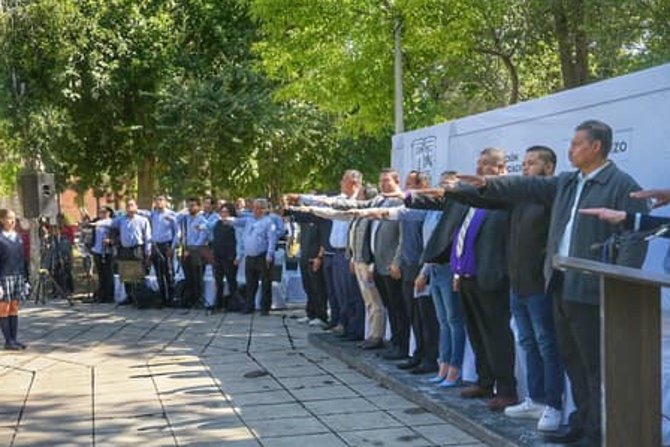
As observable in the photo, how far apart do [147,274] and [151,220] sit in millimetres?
1028

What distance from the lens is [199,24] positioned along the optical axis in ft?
76.4

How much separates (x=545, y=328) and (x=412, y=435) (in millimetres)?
1176

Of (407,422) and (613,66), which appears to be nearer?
(407,422)

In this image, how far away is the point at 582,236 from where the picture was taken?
4.53 metres

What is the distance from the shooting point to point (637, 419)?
318 centimetres

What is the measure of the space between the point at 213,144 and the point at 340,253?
13.8 meters

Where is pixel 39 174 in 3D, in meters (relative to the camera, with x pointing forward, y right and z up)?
(15.95, -6.35, 1.07)

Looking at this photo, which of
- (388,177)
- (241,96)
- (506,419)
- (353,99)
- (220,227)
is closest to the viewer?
(506,419)

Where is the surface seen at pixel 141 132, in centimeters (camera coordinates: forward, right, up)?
(2398, -619, 291)

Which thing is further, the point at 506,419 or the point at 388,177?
the point at 388,177

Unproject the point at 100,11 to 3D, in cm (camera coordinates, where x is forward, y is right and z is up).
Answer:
(2100, -654, 593)

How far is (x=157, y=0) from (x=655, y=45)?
1473 cm

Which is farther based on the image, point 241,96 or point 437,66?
point 241,96

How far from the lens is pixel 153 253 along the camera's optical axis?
13.7m

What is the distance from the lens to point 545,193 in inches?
193

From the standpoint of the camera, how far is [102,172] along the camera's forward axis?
25887 millimetres

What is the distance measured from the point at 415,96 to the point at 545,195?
1301 centimetres

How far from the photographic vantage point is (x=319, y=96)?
52.7 feet

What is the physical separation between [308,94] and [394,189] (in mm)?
9405

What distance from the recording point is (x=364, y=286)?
27.0 feet

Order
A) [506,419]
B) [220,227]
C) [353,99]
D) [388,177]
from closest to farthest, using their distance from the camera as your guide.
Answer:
[506,419]
[388,177]
[220,227]
[353,99]

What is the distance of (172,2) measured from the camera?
2270 centimetres
